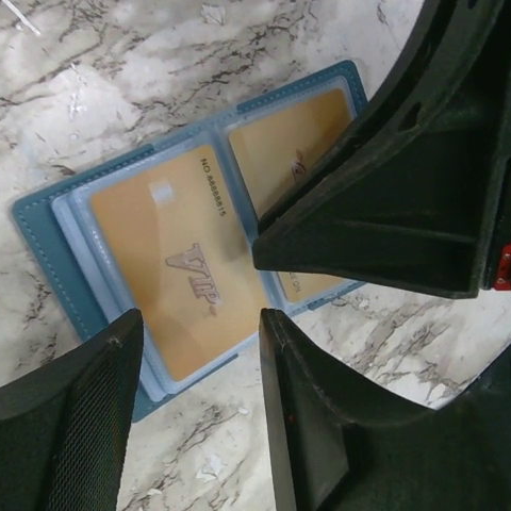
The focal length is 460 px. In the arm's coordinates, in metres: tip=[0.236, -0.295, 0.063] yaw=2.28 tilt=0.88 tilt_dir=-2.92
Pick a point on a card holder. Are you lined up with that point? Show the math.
Card holder: at (138, 231)
Spot straight below the gripper: (154, 296)
Offset right in the picture ≈ -0.006 m
Offset up in the picture ≈ 0.026 m
Picture right, in the arm's axes = (cos(yaw), sin(yaw)) = (cos(2.28), sin(2.28)) = (-0.651, 0.759)
Picture up, in the arm's axes = (-sin(yaw), cos(yaw)) = (-0.759, -0.651)
Move = offset right · picture right + offset up · picture up = -0.006 · (-0.651, 0.759) + 0.026 · (-0.759, -0.651) = (-0.016, -0.021) m
Target = tip + move = (0.236, -0.295) + (-0.016, -0.021) = (0.220, -0.316) m
Length of the move = √((-0.016)² + (-0.021)²) = 0.026 m
Lined up (within 0.02 m)? 0.026 ≥ 0.02, so no
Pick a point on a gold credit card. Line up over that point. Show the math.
Gold credit card: at (167, 218)
Spot straight below the gripper: (154, 296)
Offset right in the picture ≈ 0.007 m
Offset up in the picture ≈ 0.031 m
Picture right, in the arm's axes = (cos(yaw), sin(yaw)) = (cos(2.28), sin(2.28)) = (-0.651, 0.759)
Picture up, in the arm's axes = (-sin(yaw), cos(yaw)) = (-0.759, -0.651)
Move = offset right · picture right + offset up · picture up = 0.007 · (-0.651, 0.759) + 0.031 · (-0.759, -0.651) = (-0.028, -0.015) m
Target = tip + move = (0.236, -0.295) + (-0.028, -0.015) = (0.208, -0.310) m
Length of the move = √((-0.028)² + (-0.015)²) = 0.032 m
Already lined up (within 0.02 m)? 0.032 ≥ 0.02, so no
